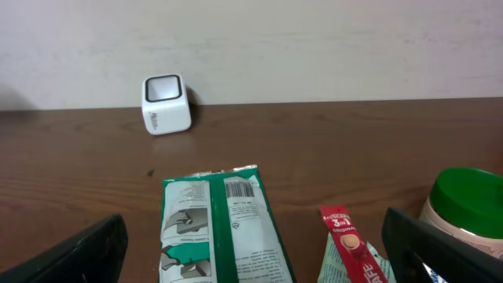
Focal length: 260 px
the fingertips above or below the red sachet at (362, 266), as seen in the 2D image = above
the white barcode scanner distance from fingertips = 44.0 centimeters
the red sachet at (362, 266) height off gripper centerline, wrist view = 11.9 centimeters down
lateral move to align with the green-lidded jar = 17.6 centimeters to the right
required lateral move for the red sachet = right
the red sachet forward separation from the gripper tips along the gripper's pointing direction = 8.3 centimeters
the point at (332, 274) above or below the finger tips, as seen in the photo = below
